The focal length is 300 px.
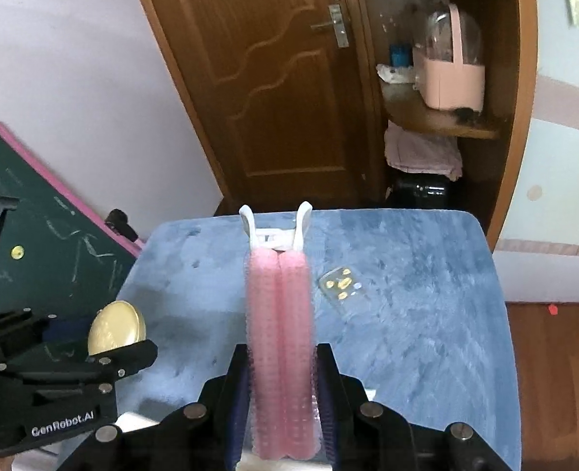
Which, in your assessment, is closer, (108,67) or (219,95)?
(108,67)

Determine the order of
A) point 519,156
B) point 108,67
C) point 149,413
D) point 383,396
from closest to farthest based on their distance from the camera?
1. point 383,396
2. point 149,413
3. point 519,156
4. point 108,67

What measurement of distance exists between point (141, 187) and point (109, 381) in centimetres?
115.7

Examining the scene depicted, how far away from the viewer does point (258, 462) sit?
26.9 cm

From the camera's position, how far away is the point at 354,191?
1.55 meters

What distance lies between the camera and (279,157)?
1512mm

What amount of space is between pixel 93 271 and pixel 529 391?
4.679 feet

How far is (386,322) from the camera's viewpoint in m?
0.37

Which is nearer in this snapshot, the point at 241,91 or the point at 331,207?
the point at 241,91

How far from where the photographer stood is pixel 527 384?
0.73 meters

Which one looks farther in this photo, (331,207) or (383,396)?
(331,207)

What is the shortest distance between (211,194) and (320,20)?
1074mm

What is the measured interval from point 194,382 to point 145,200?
978 millimetres

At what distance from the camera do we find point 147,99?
3.619 ft

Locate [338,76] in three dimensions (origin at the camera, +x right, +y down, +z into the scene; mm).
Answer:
(207, -684, 1143)

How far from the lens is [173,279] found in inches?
20.09

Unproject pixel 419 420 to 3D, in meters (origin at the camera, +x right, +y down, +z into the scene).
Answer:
(0.149, 0.202, 0.267)

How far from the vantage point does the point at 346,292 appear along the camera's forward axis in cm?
38.2

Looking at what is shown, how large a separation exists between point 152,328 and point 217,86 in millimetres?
1205

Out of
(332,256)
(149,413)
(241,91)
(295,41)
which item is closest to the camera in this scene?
(149,413)

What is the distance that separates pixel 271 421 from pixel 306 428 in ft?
0.04

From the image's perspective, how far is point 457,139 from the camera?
0.96m

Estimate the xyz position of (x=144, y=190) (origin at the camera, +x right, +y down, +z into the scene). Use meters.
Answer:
(-0.597, -0.203, 1.139)
